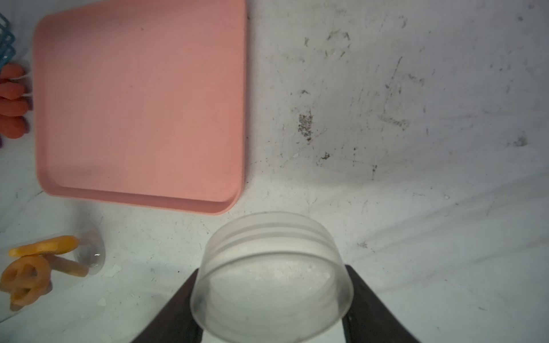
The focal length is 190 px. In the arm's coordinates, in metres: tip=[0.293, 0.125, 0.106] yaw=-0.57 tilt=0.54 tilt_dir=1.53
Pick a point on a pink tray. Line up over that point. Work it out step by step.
Pink tray: pixel (139, 67)
Spot straight below the gripper: (300, 223)
Offset right in the picture ≈ -0.186 m
Offset up in the picture ≈ 0.159 m
Picture right, in the arm's axes = (cos(yaw), sin(yaw)) = (cos(-0.57), sin(-0.57)) = (0.842, -0.540)
Picture up, in the arm's axes = (-sin(yaw), cos(yaw)) = (0.540, 0.842)
Move = offset right × picture right + offset up × picture up = -0.186 × (0.842, -0.540) + 0.159 × (0.540, 0.842) = (-0.071, 0.234) m
Goal = tip + move = (0.293, 0.125) + (-0.071, 0.234) = (0.222, 0.359) m
Distance to move = √((-0.071)² + 0.234²) = 0.245 m
Lined up already (within 0.02 m)? 0.245 ≥ 0.02, so no
